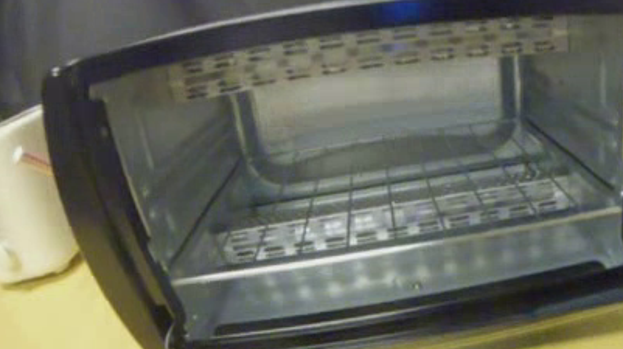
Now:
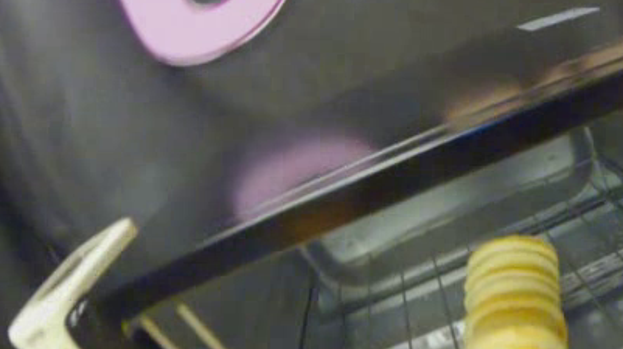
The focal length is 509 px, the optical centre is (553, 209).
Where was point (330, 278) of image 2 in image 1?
[253, 166]
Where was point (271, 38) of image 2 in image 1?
out of view
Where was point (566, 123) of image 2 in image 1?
[484, 14]
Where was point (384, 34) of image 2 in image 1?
out of view
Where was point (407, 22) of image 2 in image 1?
out of view
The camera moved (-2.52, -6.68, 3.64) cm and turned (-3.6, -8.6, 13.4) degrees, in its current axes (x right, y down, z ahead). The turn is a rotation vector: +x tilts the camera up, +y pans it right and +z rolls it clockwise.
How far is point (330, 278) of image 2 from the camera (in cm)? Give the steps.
In image 1: (253, 166)
Lens distortion: too large to triangulate
Depth: about 34.0 cm
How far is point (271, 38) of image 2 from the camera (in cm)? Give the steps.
In image 1: out of view, so can't triangulate
Depth: about 53.3 cm
